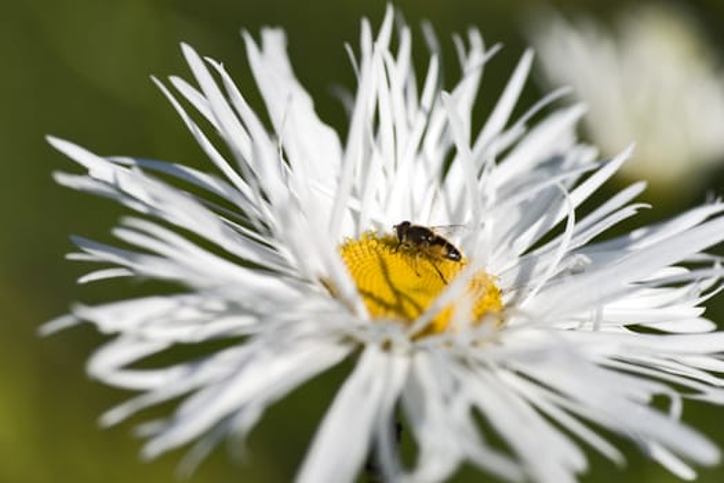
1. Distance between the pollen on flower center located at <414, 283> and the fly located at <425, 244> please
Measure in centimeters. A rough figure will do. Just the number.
1
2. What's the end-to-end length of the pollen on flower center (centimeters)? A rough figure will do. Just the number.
2
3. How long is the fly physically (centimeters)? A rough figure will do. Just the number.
1
